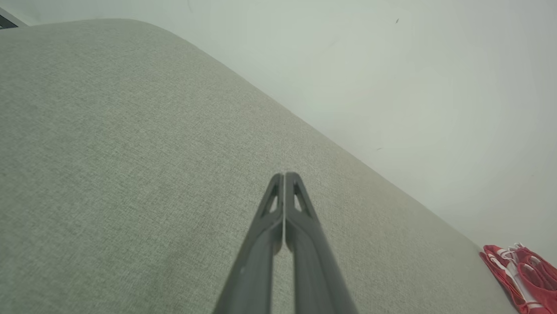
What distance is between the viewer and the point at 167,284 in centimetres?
15.1

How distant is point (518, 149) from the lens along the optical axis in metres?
0.589

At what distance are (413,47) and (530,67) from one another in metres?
0.263

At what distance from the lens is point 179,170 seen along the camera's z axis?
0.710 feet

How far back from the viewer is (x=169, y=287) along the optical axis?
0.495ft

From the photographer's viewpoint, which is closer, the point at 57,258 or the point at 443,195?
the point at 57,258

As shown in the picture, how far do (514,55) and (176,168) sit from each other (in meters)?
0.698

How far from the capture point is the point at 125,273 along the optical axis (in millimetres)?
143

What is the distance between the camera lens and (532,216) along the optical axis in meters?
0.667

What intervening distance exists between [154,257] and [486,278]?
57.4 cm

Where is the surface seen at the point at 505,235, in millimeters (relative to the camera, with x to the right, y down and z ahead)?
(717, 246, 713)

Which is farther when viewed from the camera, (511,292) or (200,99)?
(511,292)

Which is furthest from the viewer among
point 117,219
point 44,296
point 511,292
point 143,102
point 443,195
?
point 443,195

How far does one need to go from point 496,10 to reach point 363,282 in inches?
23.56

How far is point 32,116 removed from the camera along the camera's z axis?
7.13 inches

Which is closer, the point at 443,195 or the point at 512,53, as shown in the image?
the point at 512,53

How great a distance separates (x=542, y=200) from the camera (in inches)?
25.21

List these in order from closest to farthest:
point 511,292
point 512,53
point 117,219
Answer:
point 117,219, point 511,292, point 512,53

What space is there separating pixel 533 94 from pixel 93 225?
81.9 centimetres

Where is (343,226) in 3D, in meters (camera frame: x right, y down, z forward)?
(0.076, 0.081, 0.278)

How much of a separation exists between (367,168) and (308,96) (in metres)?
0.248

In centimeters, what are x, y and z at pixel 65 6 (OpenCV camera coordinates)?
(-53.0, -37.6, 59.7)

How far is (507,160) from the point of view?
60.6cm
